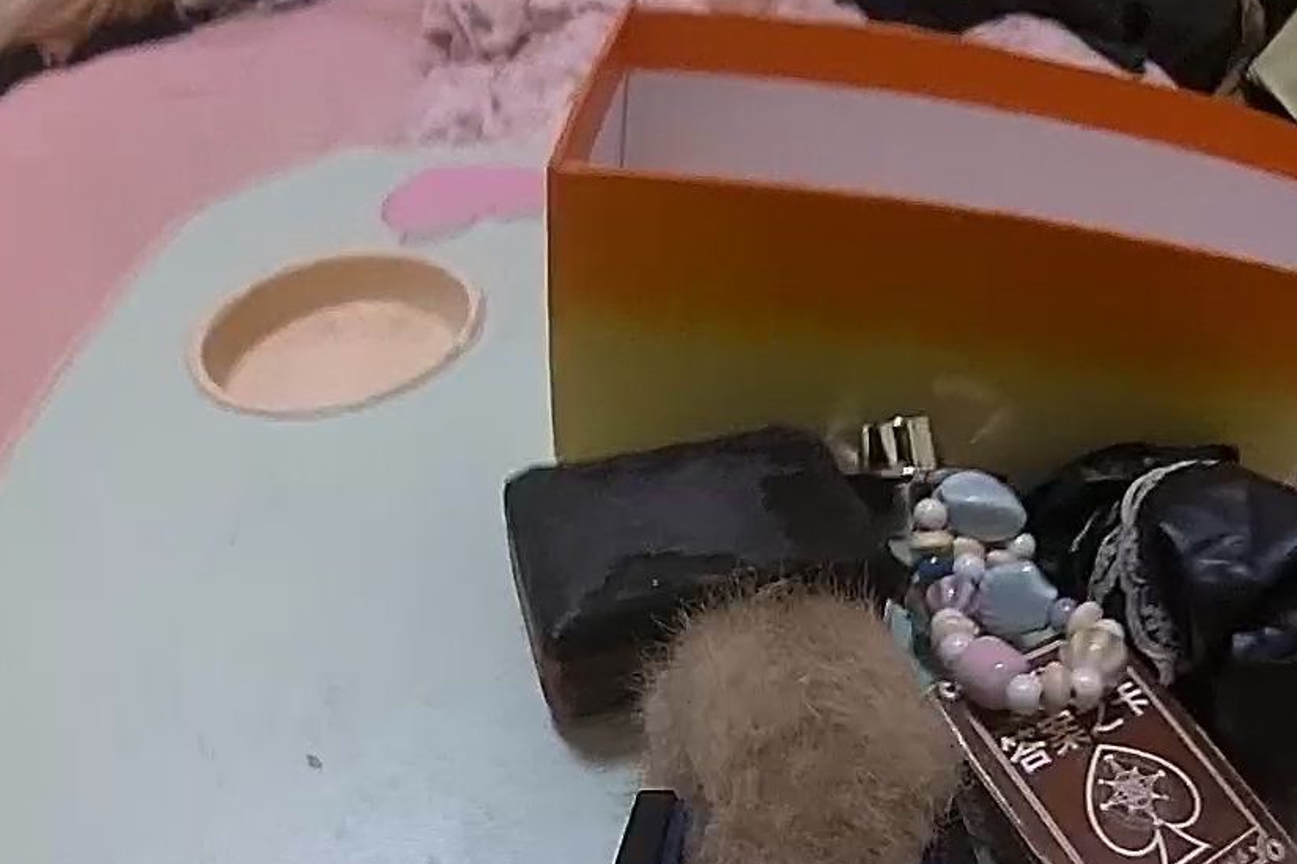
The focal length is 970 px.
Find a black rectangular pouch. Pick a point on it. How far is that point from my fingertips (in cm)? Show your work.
Where the fingertips would meet: pixel (792, 824), depth ≈ 13.1 cm
Black rectangular pouch: pixel (685, 542), depth ≈ 15.0 cm
Ahead = object depth − fingertip depth = 15.0 − 13.1 = 1.9 cm
Right of the fingertips ≈ -1.7 cm
Down from the fingertips ≈ -3.9 cm
Straight-line distance = √(ahead² + right² + down²) = √(1.9² + (-1.7)² + (-3.9)²) = 4.7 cm
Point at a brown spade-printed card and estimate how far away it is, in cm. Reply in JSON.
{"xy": [1126, 809], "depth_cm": 13.3}
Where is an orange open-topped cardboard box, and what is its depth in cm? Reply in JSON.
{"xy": [953, 290], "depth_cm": 16.5}
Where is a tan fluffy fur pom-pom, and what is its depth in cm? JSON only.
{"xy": [795, 778], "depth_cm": 11.7}
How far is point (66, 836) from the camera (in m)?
0.124
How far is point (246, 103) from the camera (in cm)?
75.1
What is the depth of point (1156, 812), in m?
0.134
